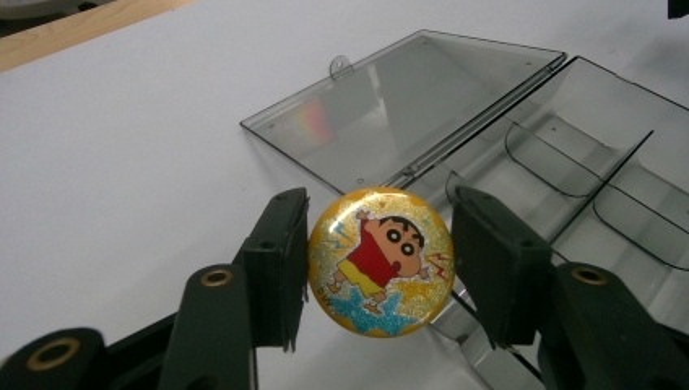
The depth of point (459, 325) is 168 mm.
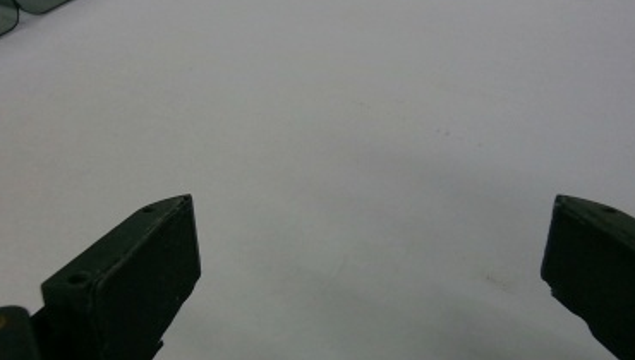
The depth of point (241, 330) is 123 mm.
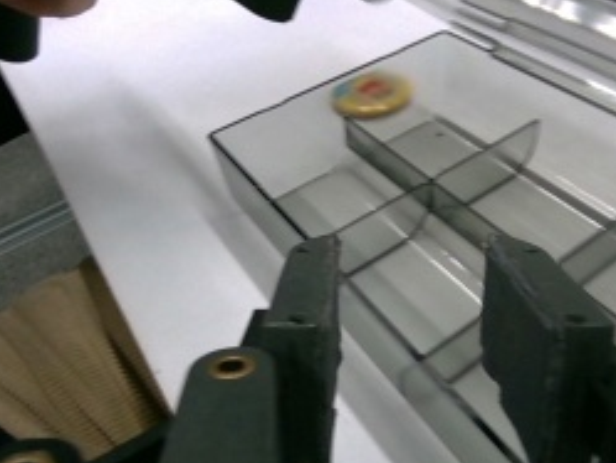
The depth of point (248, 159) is 235 mm.
